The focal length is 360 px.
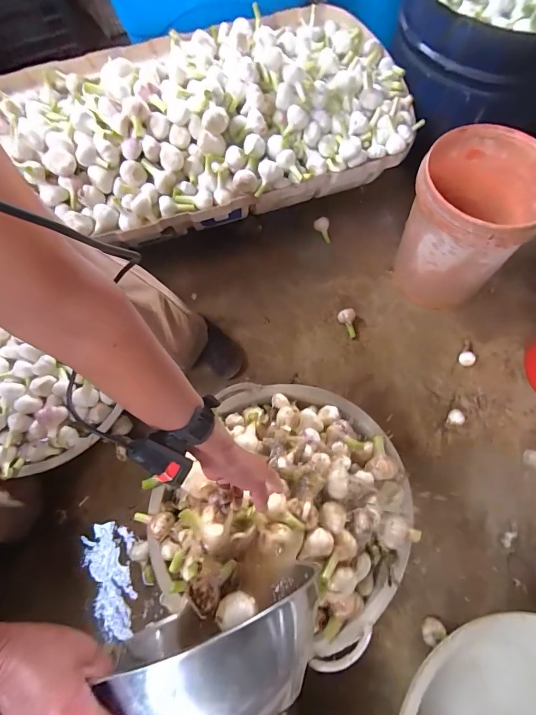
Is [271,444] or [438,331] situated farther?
[438,331]

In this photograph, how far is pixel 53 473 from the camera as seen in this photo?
3.178 ft

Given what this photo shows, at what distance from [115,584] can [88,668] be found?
2.147 feet

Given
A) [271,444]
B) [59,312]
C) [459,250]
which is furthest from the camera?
[459,250]

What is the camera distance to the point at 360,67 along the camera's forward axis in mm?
1002

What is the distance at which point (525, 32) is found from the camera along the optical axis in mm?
783

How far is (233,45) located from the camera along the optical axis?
97.2 cm

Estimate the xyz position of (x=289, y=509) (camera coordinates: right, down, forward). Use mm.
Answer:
(40, 256, 594)

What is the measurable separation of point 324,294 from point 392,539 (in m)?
0.700

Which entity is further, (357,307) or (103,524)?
(357,307)

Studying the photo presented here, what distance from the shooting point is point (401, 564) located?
685 mm

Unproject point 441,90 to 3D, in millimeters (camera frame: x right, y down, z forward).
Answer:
(490, -745, 969)

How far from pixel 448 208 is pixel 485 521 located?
2.459 feet

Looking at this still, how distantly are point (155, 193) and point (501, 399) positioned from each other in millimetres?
1076

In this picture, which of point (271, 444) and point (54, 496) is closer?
point (271, 444)

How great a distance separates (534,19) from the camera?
76.5cm

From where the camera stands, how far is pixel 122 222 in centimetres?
92.4

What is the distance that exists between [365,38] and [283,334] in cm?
89.4

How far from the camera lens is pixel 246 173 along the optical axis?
896 mm

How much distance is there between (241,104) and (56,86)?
61.7cm

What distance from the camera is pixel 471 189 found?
35.67 inches

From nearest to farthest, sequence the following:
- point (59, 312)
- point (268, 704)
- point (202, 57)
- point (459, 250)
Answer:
point (59, 312) < point (268, 704) < point (459, 250) < point (202, 57)

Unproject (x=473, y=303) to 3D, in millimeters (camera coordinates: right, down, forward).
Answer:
(617, -161, 1022)
